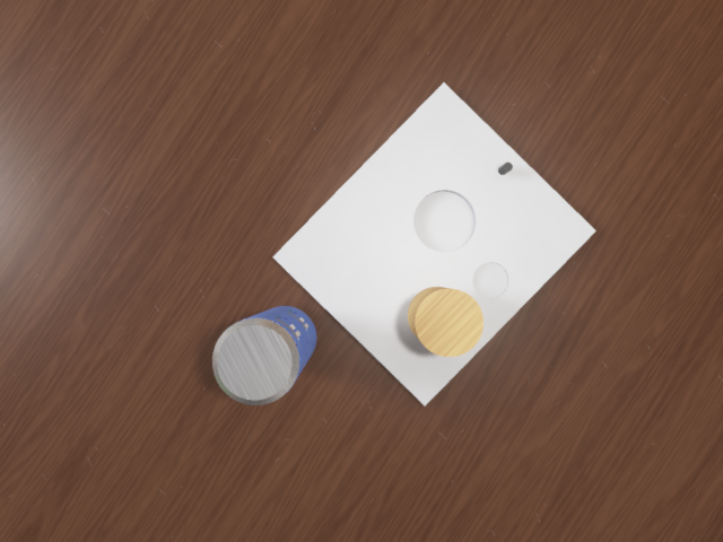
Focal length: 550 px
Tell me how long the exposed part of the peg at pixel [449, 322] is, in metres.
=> 0.064
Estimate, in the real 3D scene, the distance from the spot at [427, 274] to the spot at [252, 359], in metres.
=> 0.179
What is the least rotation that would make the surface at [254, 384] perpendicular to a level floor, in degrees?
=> 90
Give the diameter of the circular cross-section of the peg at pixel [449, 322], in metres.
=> 0.049
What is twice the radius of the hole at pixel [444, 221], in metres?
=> 0.052
